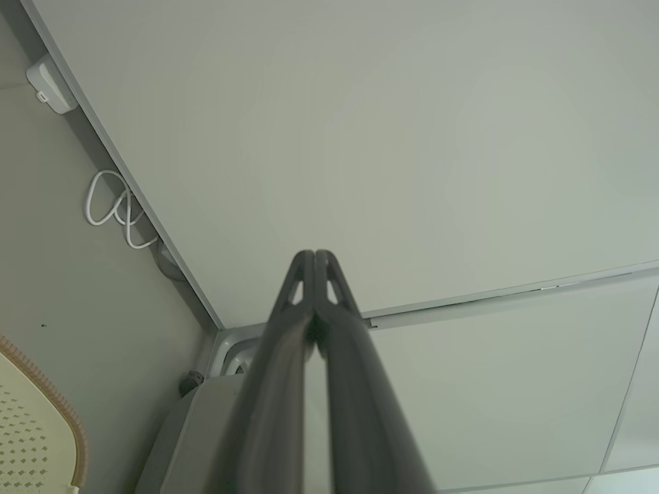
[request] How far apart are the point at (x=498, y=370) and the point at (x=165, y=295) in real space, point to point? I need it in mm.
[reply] approx 970 mm
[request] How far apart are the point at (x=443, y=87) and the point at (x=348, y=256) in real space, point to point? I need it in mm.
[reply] approx 406 mm
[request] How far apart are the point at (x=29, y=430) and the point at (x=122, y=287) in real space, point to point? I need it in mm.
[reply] approx 362 mm
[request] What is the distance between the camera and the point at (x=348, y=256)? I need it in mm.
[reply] Depth: 801 mm.
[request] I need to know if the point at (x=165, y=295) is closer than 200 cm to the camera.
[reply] yes
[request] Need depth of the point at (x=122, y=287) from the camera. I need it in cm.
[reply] 71.1 cm from the camera.
